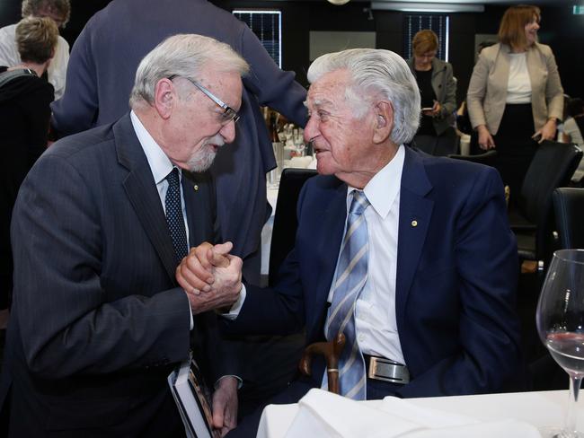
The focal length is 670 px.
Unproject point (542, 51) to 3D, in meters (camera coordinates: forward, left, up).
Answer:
(4.84, -1.80, 1.20)

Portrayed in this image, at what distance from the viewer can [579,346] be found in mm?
935

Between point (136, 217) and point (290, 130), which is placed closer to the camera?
point (136, 217)

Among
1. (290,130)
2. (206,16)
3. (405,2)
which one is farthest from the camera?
(405,2)

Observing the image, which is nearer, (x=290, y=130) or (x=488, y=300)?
(x=488, y=300)

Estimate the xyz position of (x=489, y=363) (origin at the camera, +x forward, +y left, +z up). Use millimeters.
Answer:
(1541, -451, -332)

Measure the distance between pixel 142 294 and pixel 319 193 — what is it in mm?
593

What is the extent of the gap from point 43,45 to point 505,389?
3.29 metres

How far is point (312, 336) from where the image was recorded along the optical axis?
5.99 ft

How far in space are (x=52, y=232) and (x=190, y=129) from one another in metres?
0.46

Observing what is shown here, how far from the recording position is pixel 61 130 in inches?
105

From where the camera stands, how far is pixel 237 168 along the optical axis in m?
2.44

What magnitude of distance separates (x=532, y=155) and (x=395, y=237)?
3556 millimetres

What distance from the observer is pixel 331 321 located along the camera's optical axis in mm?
1760

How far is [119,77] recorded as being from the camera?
2385mm

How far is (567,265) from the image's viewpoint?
3.09 feet

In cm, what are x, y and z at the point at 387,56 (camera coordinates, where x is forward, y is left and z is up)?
(170, -24, 41)

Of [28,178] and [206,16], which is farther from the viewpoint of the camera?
[206,16]

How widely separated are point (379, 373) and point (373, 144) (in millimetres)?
591

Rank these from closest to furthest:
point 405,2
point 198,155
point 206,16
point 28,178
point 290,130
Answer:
point 28,178, point 198,155, point 206,16, point 290,130, point 405,2

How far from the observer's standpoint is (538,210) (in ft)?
11.4

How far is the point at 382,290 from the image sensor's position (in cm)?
170

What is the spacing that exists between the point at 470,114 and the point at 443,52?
10929mm
